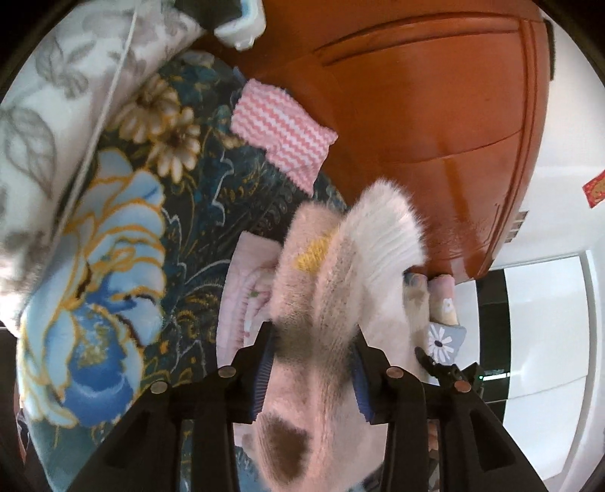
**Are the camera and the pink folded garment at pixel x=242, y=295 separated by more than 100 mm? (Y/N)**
Y

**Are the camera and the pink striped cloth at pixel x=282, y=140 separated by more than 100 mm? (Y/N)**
Y

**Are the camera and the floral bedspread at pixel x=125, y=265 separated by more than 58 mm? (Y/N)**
Y

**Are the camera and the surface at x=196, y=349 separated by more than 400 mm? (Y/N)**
N

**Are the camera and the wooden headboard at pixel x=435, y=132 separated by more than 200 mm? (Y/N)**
Y

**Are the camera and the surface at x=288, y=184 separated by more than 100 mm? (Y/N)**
Y

